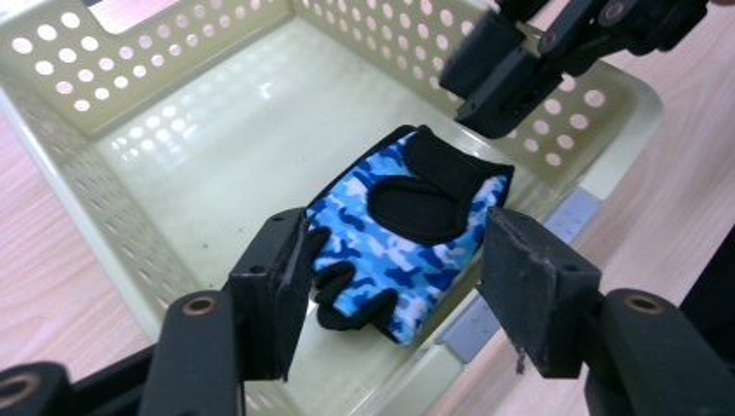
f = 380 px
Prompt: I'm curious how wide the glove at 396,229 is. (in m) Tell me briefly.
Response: roughly 0.121 meters

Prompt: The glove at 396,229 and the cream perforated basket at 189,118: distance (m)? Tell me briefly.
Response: Just about 0.183 meters.

